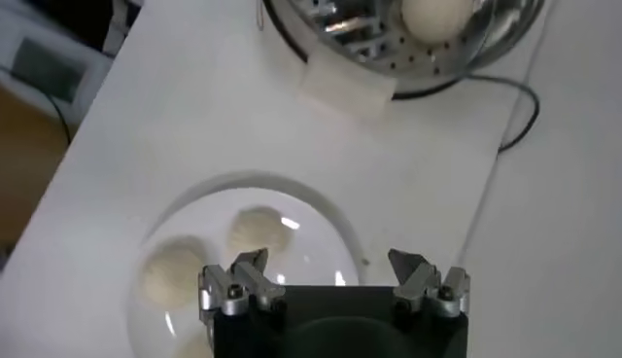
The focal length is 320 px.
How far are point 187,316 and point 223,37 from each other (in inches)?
15.76

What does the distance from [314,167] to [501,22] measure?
0.937ft

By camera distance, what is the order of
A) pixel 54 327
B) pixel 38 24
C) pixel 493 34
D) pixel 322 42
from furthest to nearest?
pixel 38 24, pixel 54 327, pixel 493 34, pixel 322 42

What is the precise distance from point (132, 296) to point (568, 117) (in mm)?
764

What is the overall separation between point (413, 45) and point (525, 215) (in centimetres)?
37.9

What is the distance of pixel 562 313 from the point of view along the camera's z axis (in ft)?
1.812

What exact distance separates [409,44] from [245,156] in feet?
0.859

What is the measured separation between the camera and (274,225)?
1.505 feet

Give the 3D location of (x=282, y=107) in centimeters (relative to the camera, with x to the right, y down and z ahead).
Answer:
(-4.8, -10.9, 47.5)

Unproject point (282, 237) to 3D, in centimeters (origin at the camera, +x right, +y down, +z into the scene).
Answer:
(-4.7, 8.3, 46.2)

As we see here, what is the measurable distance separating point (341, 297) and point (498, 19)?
0.321 metres

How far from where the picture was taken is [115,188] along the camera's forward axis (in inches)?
16.90

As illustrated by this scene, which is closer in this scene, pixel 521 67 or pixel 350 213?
pixel 350 213

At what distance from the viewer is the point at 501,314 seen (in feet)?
1.742

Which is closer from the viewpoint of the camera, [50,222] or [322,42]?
[322,42]

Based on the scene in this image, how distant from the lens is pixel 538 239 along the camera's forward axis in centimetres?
54.9

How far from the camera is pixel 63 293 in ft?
1.355

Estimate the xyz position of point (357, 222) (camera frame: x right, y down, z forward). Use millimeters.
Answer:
(66, 64, 492)

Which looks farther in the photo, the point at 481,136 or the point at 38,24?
the point at 38,24

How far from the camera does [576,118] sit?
57.1cm

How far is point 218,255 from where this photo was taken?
448mm

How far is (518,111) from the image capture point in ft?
1.796

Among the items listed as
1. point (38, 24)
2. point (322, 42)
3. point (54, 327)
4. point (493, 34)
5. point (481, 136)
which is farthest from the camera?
point (38, 24)
